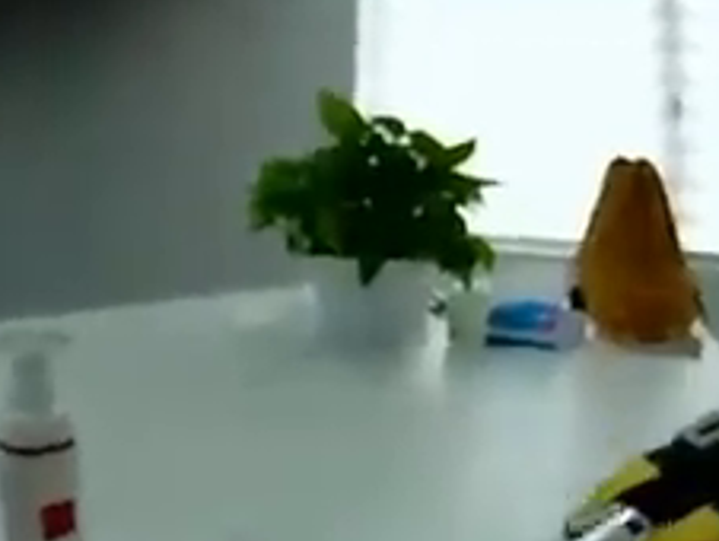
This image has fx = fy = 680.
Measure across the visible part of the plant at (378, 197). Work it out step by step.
Physical size ≈ 34.1 cm
Endpoints: (268, 159), (470, 229)
Size in the image = √((470 - 268)² + (229 - 159)²) = 214 px
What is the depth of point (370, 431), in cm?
57.1
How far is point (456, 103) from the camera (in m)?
2.431
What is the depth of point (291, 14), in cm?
262.0
